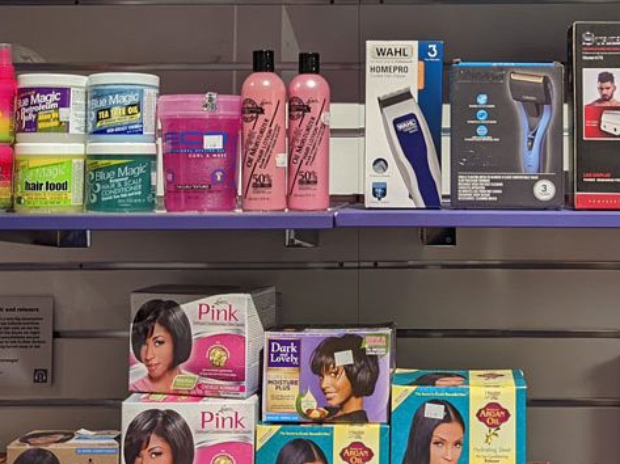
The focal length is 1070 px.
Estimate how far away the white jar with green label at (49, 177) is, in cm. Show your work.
Edges: (49, 141), (49, 214)
Real size ≈ 13.5 cm
Apparent size = 214 - 141 = 73 px
Distance from the camera = focal length · real size / apparent size = 1070 · 13.5 / 73 = 197.9 cm
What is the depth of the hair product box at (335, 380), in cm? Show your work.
Edges: (263, 372), (392, 372)
Real size ≈ 24.3 cm
Apparent size = 392 - 263 = 129 px
Distance from the camera = focal length · real size / apparent size = 1070 · 24.3 / 129 = 201.6 cm
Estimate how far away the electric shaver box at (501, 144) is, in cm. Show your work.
Edges: (507, 62), (507, 209)
Real size ≈ 27.8 cm
Apparent size = 209 - 62 = 147 px
Distance from the camera = focal length · real size / apparent size = 1070 · 27.8 / 147 = 202.4 cm
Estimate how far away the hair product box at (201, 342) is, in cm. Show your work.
Edges: (129, 324), (273, 324)
Real size ≈ 27.2 cm
Apparent size = 273 - 129 = 144 px
Distance from the camera = focal length · real size / apparent size = 1070 · 27.2 / 144 = 202.1 cm
